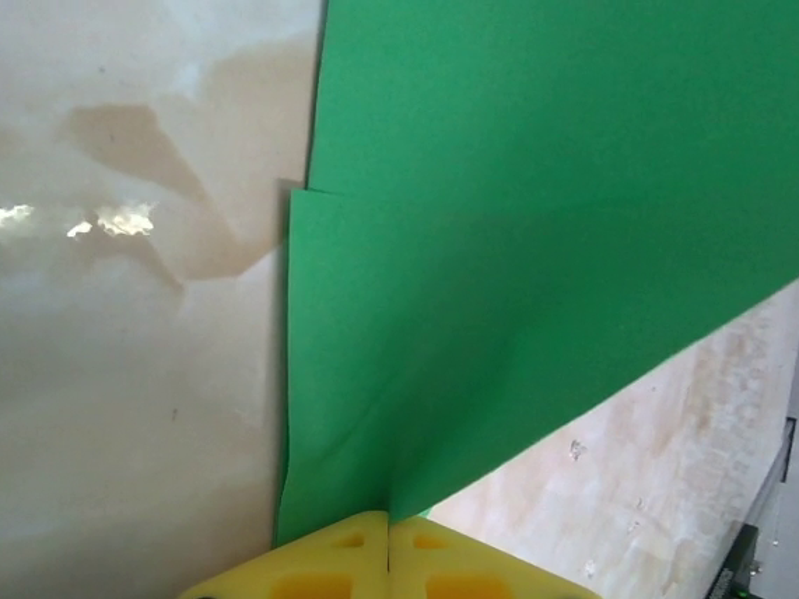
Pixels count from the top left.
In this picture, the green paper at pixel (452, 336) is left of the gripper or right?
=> Easy: right.
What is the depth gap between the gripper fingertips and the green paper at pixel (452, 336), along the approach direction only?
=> Around 1.4 centimeters to go.
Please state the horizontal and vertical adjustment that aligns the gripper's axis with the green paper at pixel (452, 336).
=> You'd move 1.0 centimeters to the right and 3.2 centimeters up.
